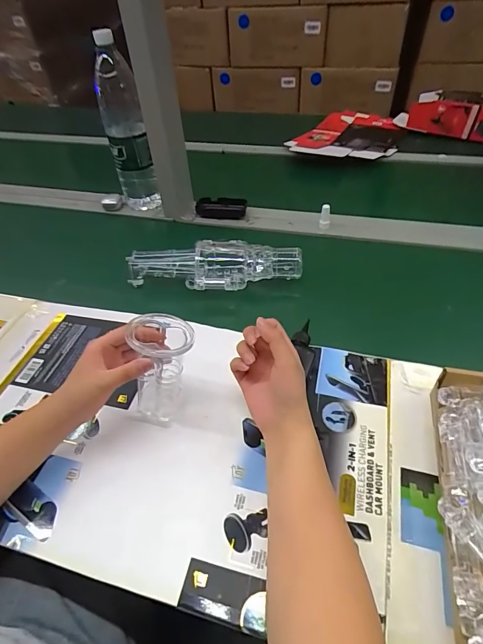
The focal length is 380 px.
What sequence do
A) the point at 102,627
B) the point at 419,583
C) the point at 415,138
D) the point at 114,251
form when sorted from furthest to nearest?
1. the point at 415,138
2. the point at 114,251
3. the point at 102,627
4. the point at 419,583

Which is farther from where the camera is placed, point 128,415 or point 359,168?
point 359,168

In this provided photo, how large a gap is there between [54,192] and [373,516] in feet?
3.29

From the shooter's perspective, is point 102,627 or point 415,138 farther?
point 415,138

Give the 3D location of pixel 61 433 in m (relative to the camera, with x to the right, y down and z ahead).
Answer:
(-0.192, 0.119, 0.406)

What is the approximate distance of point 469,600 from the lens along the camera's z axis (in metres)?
0.32

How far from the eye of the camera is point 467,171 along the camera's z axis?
37.09 inches

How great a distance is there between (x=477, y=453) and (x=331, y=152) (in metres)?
0.87

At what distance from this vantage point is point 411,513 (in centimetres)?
39.0

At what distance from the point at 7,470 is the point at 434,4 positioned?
1.79 metres

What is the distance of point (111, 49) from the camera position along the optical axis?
0.67 m

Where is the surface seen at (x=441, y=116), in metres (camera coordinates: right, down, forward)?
(0.532, -0.548, 1.012)

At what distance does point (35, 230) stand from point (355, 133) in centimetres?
93.6

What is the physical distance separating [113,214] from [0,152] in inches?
32.72

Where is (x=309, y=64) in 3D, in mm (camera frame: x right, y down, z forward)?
(300, -1129, 1668)

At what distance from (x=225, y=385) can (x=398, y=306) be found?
388 mm

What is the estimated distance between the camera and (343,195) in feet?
3.48

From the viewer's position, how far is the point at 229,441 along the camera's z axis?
45.4cm

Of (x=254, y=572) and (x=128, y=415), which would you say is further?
(x=128, y=415)

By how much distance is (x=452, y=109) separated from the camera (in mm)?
980

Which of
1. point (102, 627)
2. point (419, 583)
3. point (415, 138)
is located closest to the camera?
point (419, 583)

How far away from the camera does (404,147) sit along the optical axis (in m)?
1.03

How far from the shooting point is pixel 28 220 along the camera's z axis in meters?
0.96
